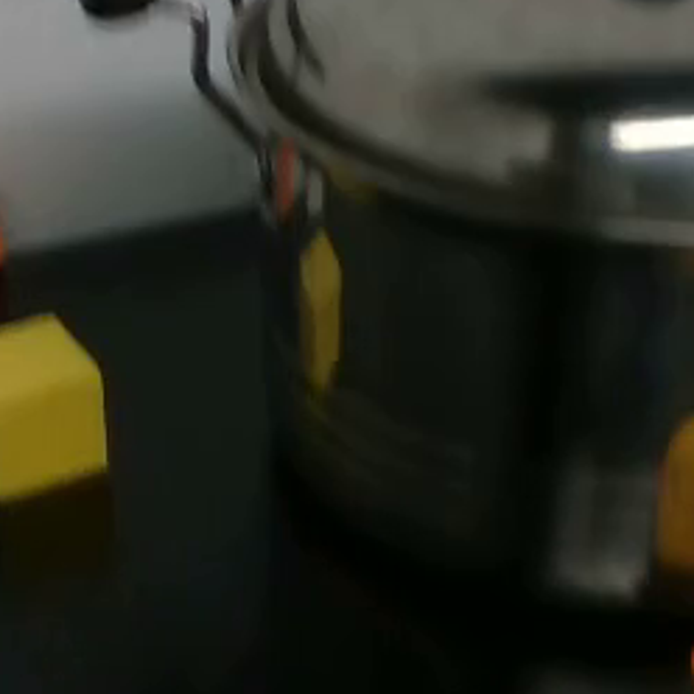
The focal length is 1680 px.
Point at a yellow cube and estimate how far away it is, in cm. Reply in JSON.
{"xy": [29, 404], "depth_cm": 50.4}
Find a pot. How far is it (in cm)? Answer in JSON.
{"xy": [656, 149], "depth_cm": 38.5}
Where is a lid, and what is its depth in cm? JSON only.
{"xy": [650, 37], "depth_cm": 39.9}
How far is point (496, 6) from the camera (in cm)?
42.0
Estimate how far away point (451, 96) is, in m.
0.405
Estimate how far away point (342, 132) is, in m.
0.416
